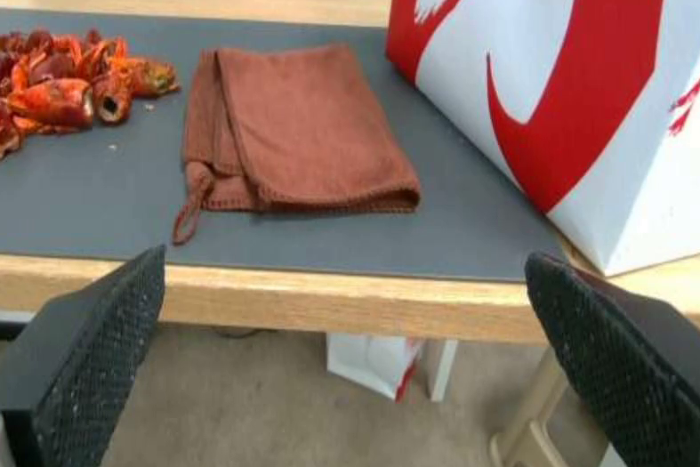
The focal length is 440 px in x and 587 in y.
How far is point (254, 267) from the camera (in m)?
0.234
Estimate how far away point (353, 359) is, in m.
1.102
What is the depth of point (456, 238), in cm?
25.9
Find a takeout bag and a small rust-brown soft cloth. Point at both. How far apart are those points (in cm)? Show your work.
Takeout bag: at (571, 41), depth ≈ 24.4 cm
Small rust-brown soft cloth: at (286, 130), depth ≈ 32.2 cm
Offset in the image plane ≈ 16.6 cm
Depth offset = 32.2 − 24.4 = 7.8 cm
Total distance = √(offset in the image plane² + depth offset²) = √(16.6² + 7.8²) = 18.3 cm
